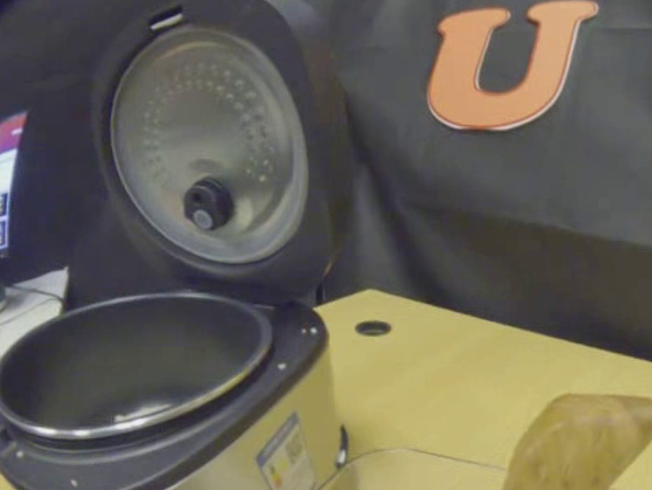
Need depth of the spot at pixel (457,216) from the camera.
=> 789 millimetres
distance camera the spot at pixel (505,192)
=> 703 millimetres
Quick sanity check: the spot at pixel (427,95) more than 400 millimetres out from the camera? Write 1 for yes and 0 for no.
=> 1
Tell me the distance from the viewpoint to the spot at pixel (525,211).
=> 669 millimetres
Less than 580 millimetres between the lens and the spot at pixel (428,132)? Write 1 for yes and 0 for no.
=> 0
How far does the spot at pixel (457,216) sit from the spot at pixel (505,192)?
=> 112 millimetres
